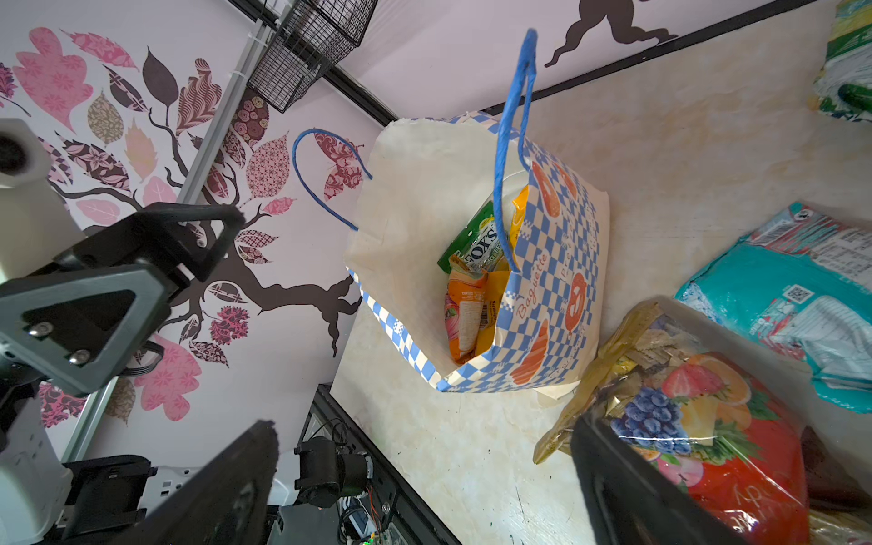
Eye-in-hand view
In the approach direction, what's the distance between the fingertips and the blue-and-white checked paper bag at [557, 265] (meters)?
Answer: 0.166
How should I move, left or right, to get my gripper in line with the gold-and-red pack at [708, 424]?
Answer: right
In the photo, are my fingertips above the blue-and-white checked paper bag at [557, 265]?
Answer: no
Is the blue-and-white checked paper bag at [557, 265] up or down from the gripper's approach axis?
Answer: down
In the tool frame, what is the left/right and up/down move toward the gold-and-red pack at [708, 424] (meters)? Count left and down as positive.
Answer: (-0.214, 0.119)
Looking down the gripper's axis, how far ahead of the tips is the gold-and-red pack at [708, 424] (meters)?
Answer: 0.095
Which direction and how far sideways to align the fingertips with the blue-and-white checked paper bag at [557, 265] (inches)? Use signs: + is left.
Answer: -4.3
